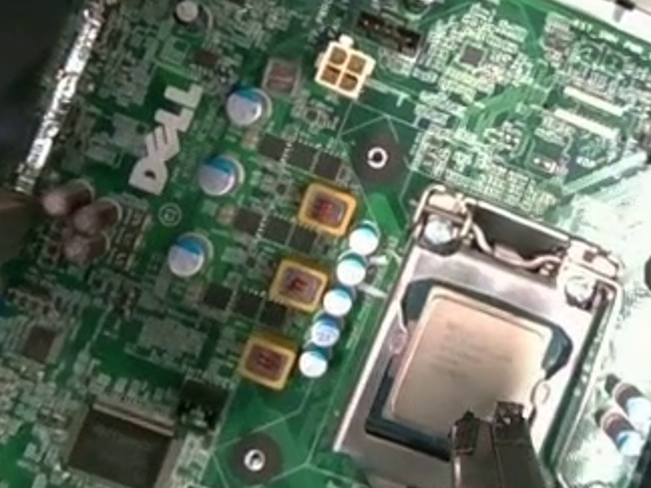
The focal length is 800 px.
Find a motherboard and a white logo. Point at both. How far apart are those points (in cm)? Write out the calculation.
Motherboard: at (362, 193), depth ≈ 18.5 cm
White logo: at (149, 177), depth ≈ 18.1 cm
Gap in the image plane ≈ 4.9 cm
Depth gap = 18.5 - 18.1 = 0.4 cm
Total distance = sqrt(gap in the image plane^2 + depth gap^2) = sqrt(4.9^2 + 0.4^2) = 4.9 cm
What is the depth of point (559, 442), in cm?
18.8
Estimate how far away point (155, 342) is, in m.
0.18
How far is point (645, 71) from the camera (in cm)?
19.2
